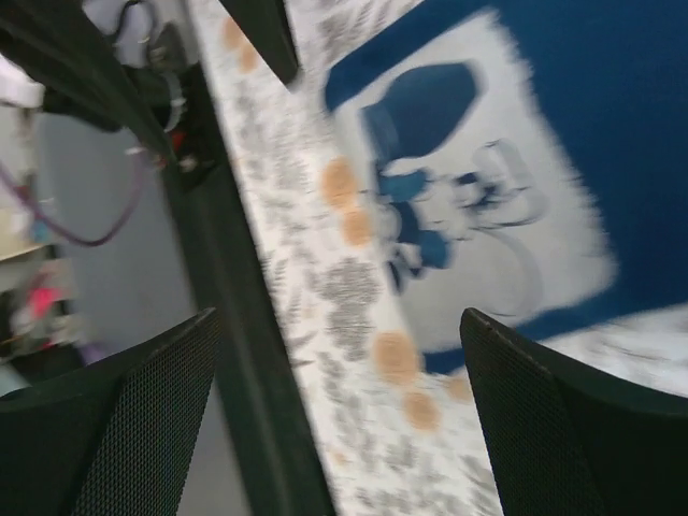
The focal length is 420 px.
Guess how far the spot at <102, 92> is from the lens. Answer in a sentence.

The depth at the spot at <102, 92> is 6.1 inches.

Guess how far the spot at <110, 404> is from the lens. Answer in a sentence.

Along the camera's viewing axis, the spot at <110, 404> is 3.1 inches out.

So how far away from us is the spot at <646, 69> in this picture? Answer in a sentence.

The spot at <646, 69> is at a depth of 7.8 inches.

